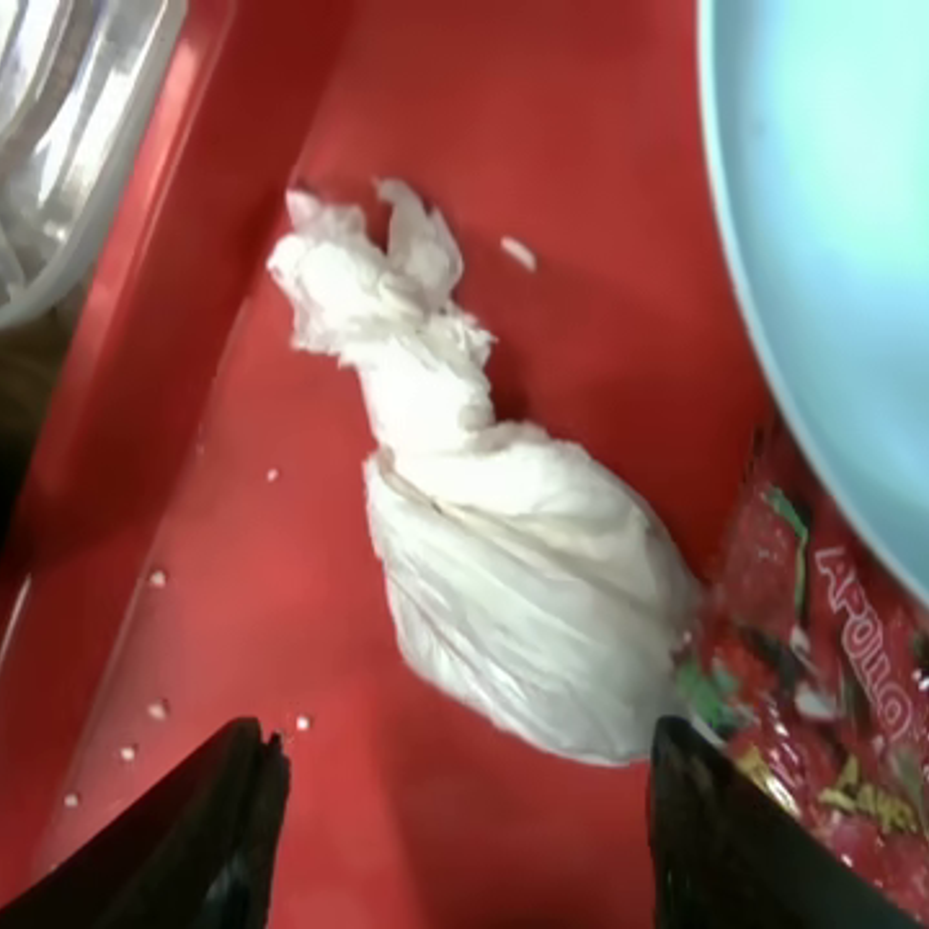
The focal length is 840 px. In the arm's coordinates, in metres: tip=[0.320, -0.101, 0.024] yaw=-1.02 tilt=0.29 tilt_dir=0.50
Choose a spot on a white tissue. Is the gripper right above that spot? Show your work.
White tissue: at (491, 581)
Going straight down, the gripper lands at: (456, 698)
Error right in the image ≈ 0.005 m
Error up in the image ≈ 0.017 m
Image right, in the arm's axes = (cos(yaw), sin(yaw)) = (cos(-1.02), sin(-1.02)) = (0.523, -0.852)
Image up, in the arm's axes = (-sin(yaw), cos(yaw)) = (0.852, 0.523)
Move = error right × image right + error up × image up = 0.005 × (0.523, -0.852) + 0.017 × (0.852, 0.523) = (0.017, 0.005) m
New position = tip + move = (0.320, -0.101) + (0.017, 0.005) = (0.337, -0.096) m
Length of the move = √(0.017² + 0.005²) = 0.018 m
Lined up (within 0.02 m)? 0.018 < 0.02, so yes
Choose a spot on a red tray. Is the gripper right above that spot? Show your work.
Red tray: at (259, 336)
Going straight down, the gripper lands at: (456, 698)
Error right in the image ≈ -0.027 m
Error up in the image ≈ 0.047 m
Image right, in the arm's axes = (cos(yaw), sin(yaw)) = (cos(-1.02), sin(-1.02)) = (0.523, -0.852)
Image up, in the arm's axes = (-sin(yaw), cos(yaw)) = (0.852, 0.523)
Move = error right × image right + error up × image up = -0.027 × (0.523, -0.852) + 0.047 × (0.852, 0.523) = (0.026, 0.048) m
New position = tip + move = (0.320, -0.101) + (0.026, 0.048) = (0.346, -0.053) m
Length of the move = √(0.026² + 0.048²) = 0.055 m
Lined up (within 0.02 m)? 0.055 ≥ 0.02, so no
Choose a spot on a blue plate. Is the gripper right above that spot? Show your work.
Blue plate: at (827, 388)
Going straight down, the gripper lands at: (456, 698)
Error right in the image ≈ 0.048 m
Error up in the image ≈ 0.042 m
Image right, in the arm's axes = (cos(yaw), sin(yaw)) = (cos(-1.02), sin(-1.02)) = (0.523, -0.852)
Image up, in the arm's axes = (-sin(yaw), cos(yaw)) = (0.852, 0.523)
Move = error right × image right + error up × image up = 0.048 × (0.523, -0.852) + 0.042 × (0.852, 0.523) = (0.061, -0.019) m
New position = tip + move = (0.320, -0.101) + (0.061, -0.019) = (0.381, -0.120) m
Length of the move = √(0.061² + (-0.019)²) = 0.064 m
Lined up (within 0.02 m)? 0.064 ≥ 0.02, so no
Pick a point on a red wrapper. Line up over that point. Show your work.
Red wrapper: at (852, 736)
Going straight down, the gripper lands at: (456, 698)
Error right in the image ≈ 0.055 m
Error up in the image ≈ -0.006 m
Image right, in the arm's axes = (cos(yaw), sin(yaw)) = (cos(-1.02), sin(-1.02)) = (0.523, -0.852)
Image up, in the arm's axes = (-sin(yaw), cos(yaw)) = (0.852, 0.523)
Move = error right × image right + error up × image up = 0.055 × (0.523, -0.852) + (-0.006) × (0.852, 0.523) = (0.024, -0.050) m
New position = tip + move = (0.320, -0.101) + (0.024, -0.050) = (0.344, -0.151) m
Length of the move = √(0.024² + (-0.050)²) = 0.055 m
Already lined up (within 0.02 m)? 0.055 ≥ 0.02, so no
